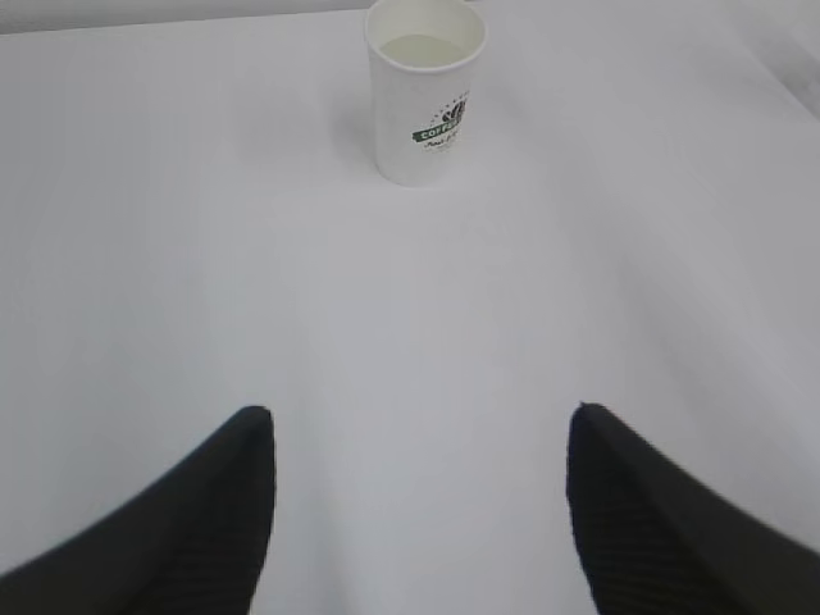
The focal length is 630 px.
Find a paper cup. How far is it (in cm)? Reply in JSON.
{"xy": [426, 44], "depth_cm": 44.7}
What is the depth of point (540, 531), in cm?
34.6
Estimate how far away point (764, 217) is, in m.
0.499
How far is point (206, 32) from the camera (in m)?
0.589
